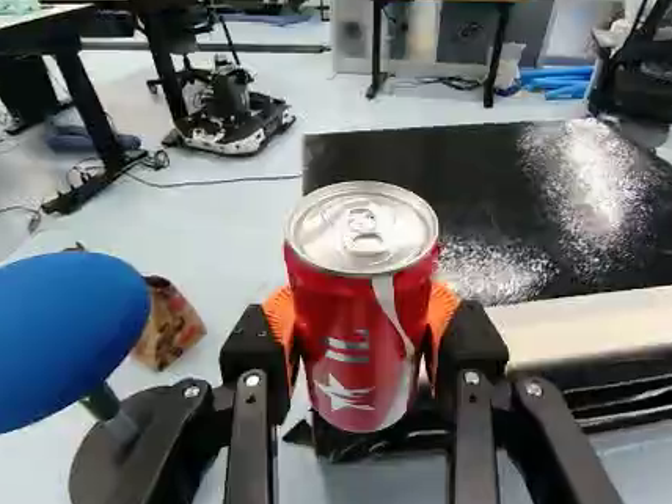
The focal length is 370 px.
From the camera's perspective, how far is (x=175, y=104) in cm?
220.4

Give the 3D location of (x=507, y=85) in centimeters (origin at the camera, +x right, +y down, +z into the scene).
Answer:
(125.6, -121.8, 259.2)

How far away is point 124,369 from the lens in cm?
115.7

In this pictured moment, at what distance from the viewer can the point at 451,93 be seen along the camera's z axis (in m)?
2.78

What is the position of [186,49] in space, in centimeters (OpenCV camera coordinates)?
(-106.0, -143.9, 262.5)

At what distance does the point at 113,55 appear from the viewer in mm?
3817

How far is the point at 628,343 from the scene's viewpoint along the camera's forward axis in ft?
0.86

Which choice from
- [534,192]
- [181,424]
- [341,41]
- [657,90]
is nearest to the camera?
[181,424]

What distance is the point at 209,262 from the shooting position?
1490 millimetres

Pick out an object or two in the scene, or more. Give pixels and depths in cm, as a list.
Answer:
- red drink can (358, 322): 13.3 cm

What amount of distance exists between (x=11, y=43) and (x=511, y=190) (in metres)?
1.52

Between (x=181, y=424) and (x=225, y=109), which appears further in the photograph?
(x=225, y=109)

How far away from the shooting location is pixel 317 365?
15.7 cm

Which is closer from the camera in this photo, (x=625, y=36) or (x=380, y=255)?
(x=380, y=255)

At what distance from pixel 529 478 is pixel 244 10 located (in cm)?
587.0

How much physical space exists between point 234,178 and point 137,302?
56.54 inches

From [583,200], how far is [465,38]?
288.7 centimetres

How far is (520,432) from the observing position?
0.12 m
